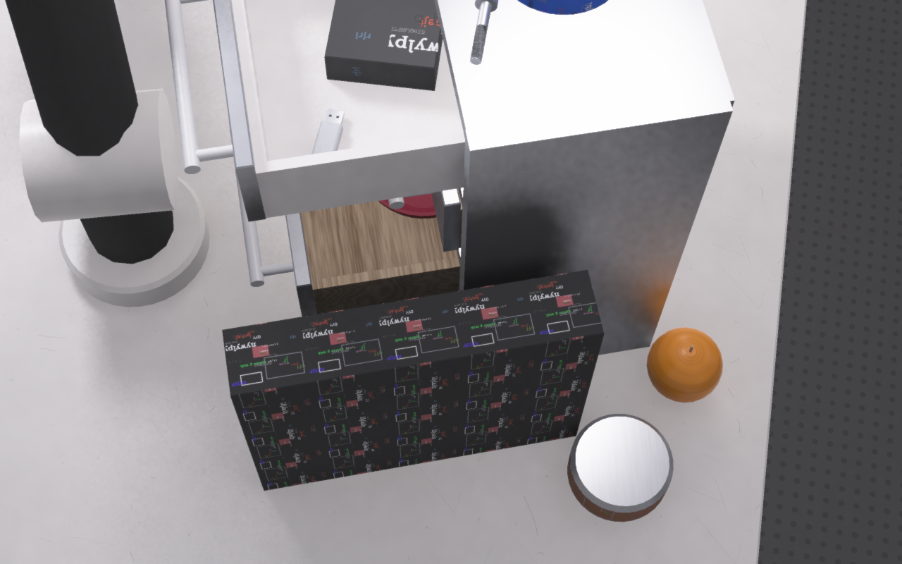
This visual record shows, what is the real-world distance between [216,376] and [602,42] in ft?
1.594

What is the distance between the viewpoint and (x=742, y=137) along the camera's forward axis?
4.322 feet

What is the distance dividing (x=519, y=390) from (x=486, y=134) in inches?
10.13

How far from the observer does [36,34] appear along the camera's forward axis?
0.992 m

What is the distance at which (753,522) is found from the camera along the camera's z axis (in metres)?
1.153

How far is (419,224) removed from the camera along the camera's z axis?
1149 millimetres

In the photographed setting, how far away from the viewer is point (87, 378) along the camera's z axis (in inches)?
47.31

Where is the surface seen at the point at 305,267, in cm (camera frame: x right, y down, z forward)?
(-11.0, -1.1, 105.2)

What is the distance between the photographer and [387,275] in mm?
1065

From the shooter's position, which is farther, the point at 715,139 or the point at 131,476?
the point at 131,476

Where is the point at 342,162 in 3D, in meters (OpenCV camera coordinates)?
(-0.071, -0.078, 0.902)

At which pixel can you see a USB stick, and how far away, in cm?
[329,132], 96.4 cm

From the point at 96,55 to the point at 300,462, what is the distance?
353 millimetres

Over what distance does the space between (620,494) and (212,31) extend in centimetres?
60.8

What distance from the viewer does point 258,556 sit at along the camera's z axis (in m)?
1.135

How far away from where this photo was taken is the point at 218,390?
47.16 inches

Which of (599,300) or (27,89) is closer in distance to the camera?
(599,300)

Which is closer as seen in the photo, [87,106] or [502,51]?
[502,51]

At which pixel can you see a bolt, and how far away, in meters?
[481,29], 0.896 meters
